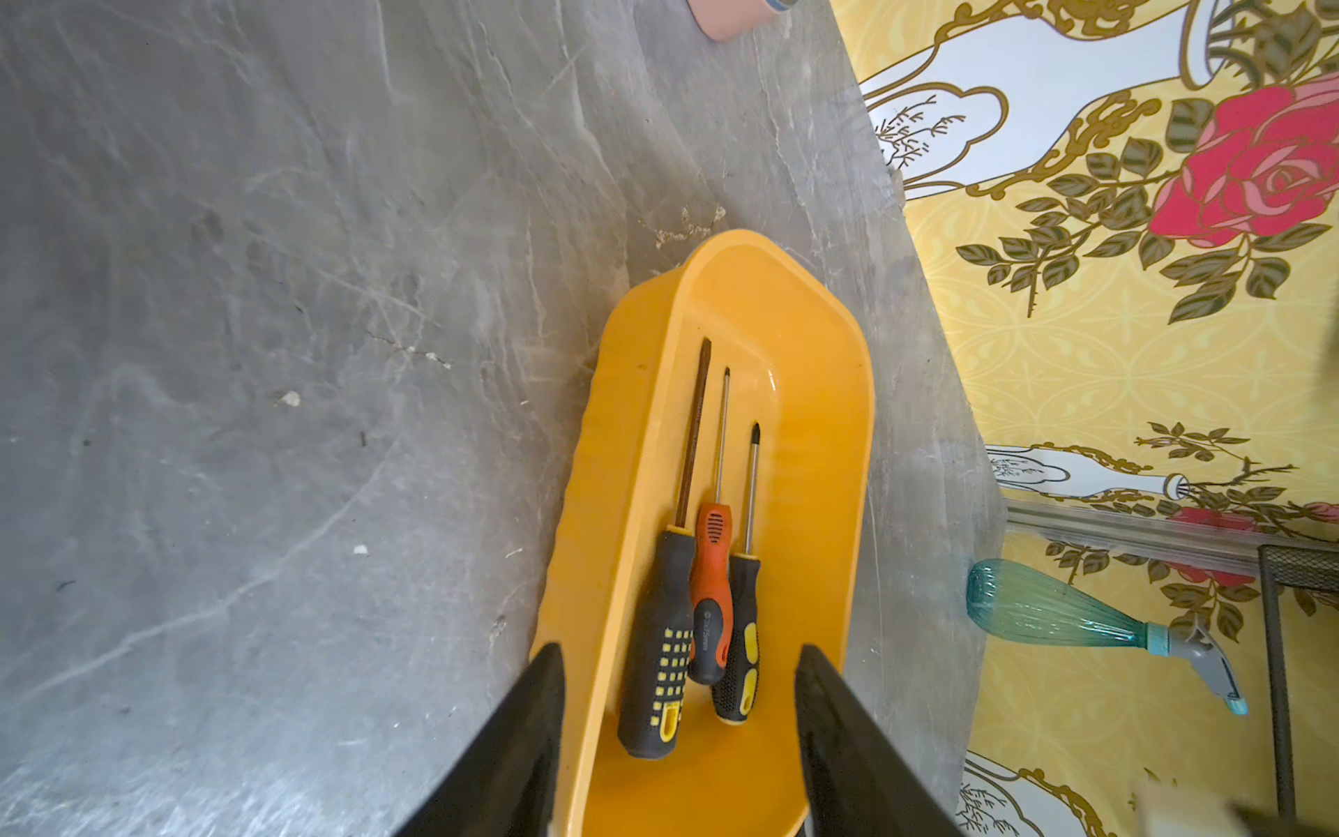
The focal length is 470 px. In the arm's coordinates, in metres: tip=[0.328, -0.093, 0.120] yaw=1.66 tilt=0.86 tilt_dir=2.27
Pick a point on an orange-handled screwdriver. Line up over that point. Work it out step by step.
Orange-handled screwdriver: at (708, 582)
Going straight down, the gripper lands at: (464, 544)
Offset right in the image ≈ 0.123 m
Offset up in the image ≈ -0.042 m
Image right, in the arm's axes = (cos(yaw), sin(yaw)) = (cos(1.66), sin(1.66)) = (-0.089, 0.996)
Image up, in the arm's axes = (-sin(yaw), cos(yaw)) = (-0.996, -0.089)
Move = offset right · image right + offset up · image up = 0.123 · (-0.089, 0.996) + (-0.042) · (-0.996, -0.089) = (0.031, 0.126) m
Goal = tip + move = (0.328, -0.093) + (0.031, 0.126) = (0.359, 0.033) m
Distance to move = √(0.031² + 0.126²) = 0.130 m
Lined up before the move (within 0.02 m)? 0.130 ≥ 0.02, so no
